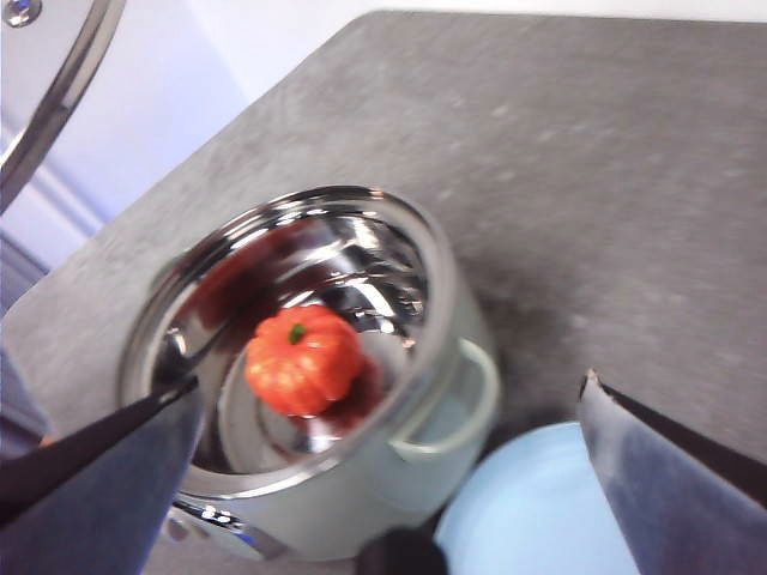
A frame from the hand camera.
If a tool sits on the left side of the pumpkin in the camera's view and pushes it sideways, will the pumpkin move away from the gripper?
Answer:
no
Suppose the blue plate seen at (531, 514) gets nudged to the right in the picture; would it end up more centred?
Answer:
no
In the camera image, which side of the pumpkin, left or right, is the one farther from the gripper?
Answer:
left
